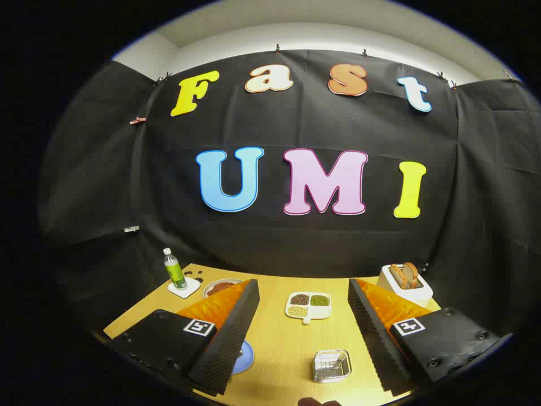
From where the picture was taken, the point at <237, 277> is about 81 centimetres away.
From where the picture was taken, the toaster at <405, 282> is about 36 centimetres away.
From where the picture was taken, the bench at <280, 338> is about 40 centimetres away.
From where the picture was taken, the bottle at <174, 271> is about 65 centimetres away.
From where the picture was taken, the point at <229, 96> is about 78 centimetres away.
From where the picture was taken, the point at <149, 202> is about 95 centimetres away.
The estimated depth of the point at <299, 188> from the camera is 79 centimetres.
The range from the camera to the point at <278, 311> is 54 centimetres.
